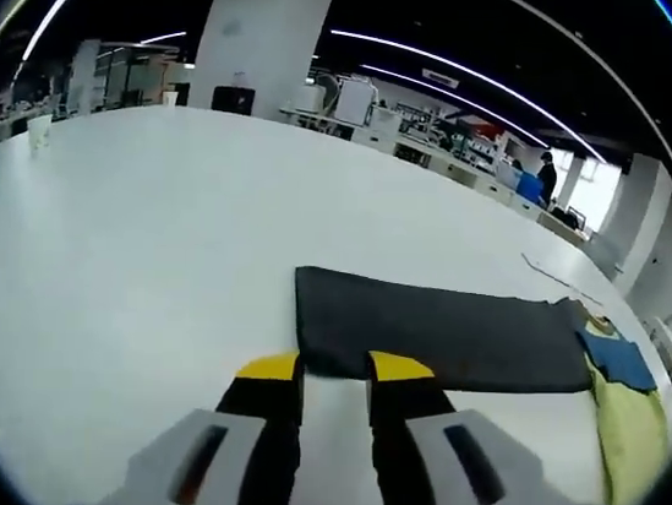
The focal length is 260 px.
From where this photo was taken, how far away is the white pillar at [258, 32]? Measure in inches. 68.3
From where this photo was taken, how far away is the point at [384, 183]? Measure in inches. 20.5
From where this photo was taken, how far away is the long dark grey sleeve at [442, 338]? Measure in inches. 7.0
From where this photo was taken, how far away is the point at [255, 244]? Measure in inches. 8.5
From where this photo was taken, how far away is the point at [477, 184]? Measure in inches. 78.7
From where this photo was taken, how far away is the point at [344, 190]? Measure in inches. 16.1
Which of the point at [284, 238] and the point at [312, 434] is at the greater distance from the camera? point at [284, 238]
